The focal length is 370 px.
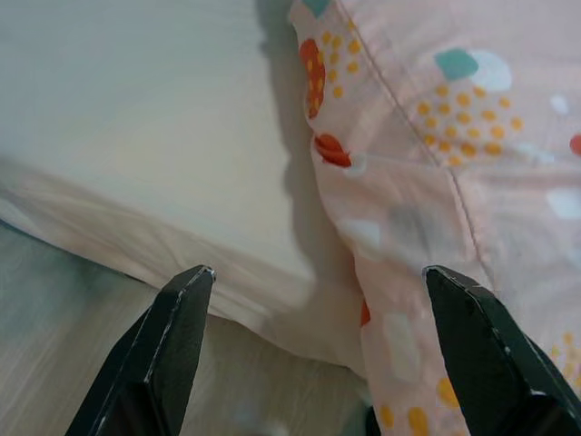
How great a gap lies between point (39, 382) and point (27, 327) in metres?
0.090

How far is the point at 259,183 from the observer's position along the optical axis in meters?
0.288

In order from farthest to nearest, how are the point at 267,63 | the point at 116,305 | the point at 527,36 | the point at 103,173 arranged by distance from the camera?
the point at 116,305 → the point at 267,63 → the point at 103,173 → the point at 527,36

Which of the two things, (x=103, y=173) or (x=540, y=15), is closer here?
(x=540, y=15)

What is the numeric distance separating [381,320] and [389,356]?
2.1 cm

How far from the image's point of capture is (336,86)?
250 mm

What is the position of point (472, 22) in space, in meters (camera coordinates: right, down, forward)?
(0.096, -0.105, 0.199)

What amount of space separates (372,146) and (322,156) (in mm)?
54

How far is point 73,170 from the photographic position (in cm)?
27.7

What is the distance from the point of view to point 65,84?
29.9cm

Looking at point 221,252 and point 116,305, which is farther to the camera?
point 116,305

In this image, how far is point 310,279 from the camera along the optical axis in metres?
0.271

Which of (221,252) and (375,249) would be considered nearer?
(375,249)

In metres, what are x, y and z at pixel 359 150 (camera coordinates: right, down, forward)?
(0.041, -0.041, 0.229)

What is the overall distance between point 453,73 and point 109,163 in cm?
24.2

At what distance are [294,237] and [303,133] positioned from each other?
9.3cm

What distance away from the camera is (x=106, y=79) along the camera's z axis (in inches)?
12.04

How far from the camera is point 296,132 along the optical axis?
1.017 ft

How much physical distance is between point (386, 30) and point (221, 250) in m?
0.185

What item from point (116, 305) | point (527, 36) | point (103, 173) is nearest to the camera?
point (527, 36)

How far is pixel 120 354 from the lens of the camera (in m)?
0.072

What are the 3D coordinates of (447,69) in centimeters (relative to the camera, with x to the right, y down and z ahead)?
(8.2, -7.9, 19.7)

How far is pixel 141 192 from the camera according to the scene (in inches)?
10.92
